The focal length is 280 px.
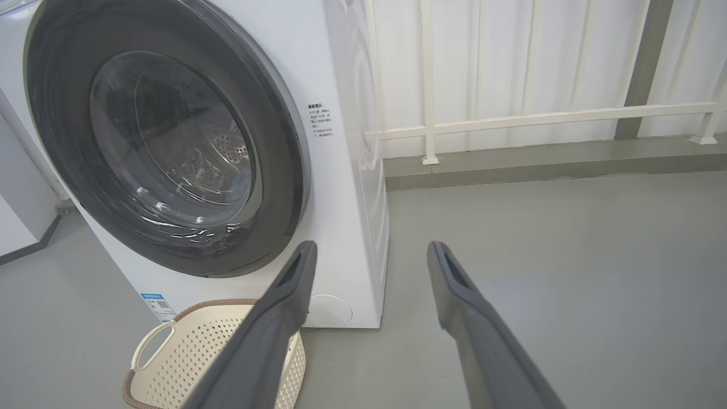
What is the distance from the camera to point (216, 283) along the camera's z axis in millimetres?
592

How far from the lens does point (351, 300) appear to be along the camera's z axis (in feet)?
1.851

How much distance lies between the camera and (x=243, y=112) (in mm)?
371

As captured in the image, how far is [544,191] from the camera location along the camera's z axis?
42.83 inches

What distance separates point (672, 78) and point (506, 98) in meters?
0.622

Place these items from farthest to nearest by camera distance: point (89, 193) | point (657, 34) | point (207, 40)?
point (657, 34), point (89, 193), point (207, 40)

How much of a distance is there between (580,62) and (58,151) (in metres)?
1.548

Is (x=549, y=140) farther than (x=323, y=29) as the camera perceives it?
Yes

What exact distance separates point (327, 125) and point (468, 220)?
73.8 cm

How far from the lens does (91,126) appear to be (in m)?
0.454

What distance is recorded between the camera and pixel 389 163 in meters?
1.303

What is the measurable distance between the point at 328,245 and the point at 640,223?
95.5 cm

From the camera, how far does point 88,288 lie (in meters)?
0.932

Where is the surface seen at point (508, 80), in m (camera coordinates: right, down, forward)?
(0.584, -0.501, 1.109)

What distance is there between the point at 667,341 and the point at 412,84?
41.38 inches

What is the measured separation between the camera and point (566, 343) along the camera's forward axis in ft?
1.740

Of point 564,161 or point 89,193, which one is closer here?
point 89,193

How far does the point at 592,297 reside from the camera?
61.3 cm

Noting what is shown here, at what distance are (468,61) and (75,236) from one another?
201.4cm

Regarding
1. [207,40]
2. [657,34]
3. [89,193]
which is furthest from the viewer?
[657,34]

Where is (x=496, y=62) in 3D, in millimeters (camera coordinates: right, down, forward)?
(524, -559, 1084)

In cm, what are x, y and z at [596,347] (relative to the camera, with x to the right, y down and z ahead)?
(44.1, 27.0, 51.2)
